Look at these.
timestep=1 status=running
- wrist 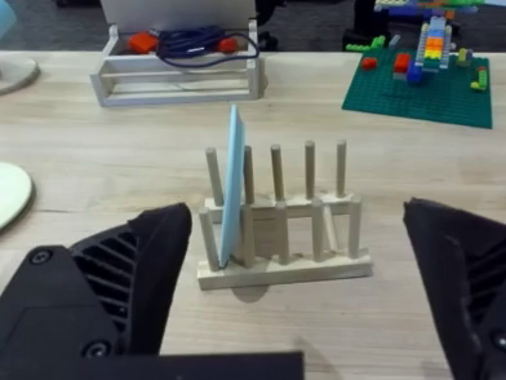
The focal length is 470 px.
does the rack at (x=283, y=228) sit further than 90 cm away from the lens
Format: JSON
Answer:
{"value": false}
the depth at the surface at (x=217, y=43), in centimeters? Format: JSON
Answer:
{"value_cm": 54.9}
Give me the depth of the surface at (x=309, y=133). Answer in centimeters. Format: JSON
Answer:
{"value_cm": 49.0}
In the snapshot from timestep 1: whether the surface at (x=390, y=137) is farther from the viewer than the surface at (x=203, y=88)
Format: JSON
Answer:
{"value": false}
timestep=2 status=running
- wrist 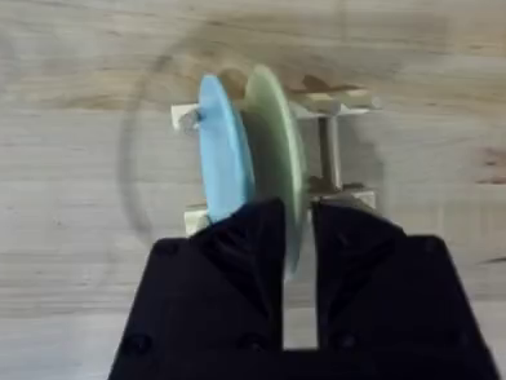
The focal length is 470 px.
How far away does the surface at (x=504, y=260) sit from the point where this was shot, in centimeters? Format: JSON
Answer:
{"value_cm": 34.4}
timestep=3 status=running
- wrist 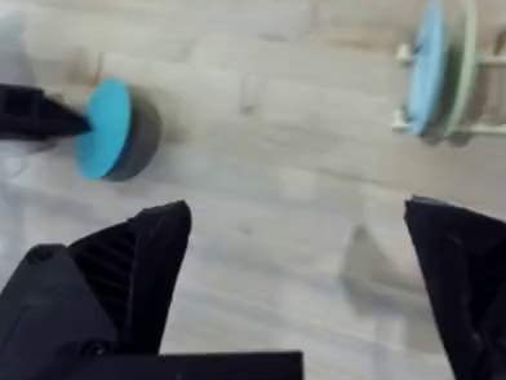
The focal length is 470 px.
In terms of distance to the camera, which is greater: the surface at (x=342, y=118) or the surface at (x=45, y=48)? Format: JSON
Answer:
{"value": "surface at (x=45, y=48)"}
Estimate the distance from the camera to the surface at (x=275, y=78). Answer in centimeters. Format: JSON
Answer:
{"value_cm": 50.3}
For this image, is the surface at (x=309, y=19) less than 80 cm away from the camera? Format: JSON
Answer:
{"value": true}
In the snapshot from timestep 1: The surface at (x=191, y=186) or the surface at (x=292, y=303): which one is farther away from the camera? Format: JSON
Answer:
{"value": "surface at (x=191, y=186)"}
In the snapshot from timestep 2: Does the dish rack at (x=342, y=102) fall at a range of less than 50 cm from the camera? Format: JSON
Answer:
{"value": true}
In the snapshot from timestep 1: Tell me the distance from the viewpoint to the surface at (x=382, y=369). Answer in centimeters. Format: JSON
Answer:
{"value_cm": 29.4}
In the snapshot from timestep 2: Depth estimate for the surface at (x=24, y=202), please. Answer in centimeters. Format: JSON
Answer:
{"value_cm": 31.2}
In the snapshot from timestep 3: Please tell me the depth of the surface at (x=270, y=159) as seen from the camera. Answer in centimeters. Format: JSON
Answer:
{"value_cm": 49.4}
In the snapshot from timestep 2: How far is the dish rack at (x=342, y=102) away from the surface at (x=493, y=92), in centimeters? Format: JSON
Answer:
{"value_cm": 11.5}
